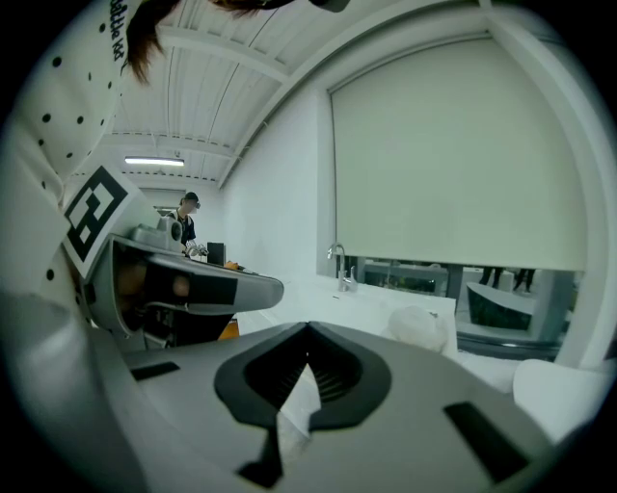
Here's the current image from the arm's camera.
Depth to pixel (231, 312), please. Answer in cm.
9.4 centimetres, roughly.
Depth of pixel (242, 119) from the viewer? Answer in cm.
Approximately 156.4 centimetres.
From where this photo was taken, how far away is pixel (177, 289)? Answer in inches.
The depth is 2.9 inches.
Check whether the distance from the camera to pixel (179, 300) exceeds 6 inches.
no
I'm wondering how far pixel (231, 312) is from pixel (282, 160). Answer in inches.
57.4 inches
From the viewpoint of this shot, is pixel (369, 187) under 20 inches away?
no
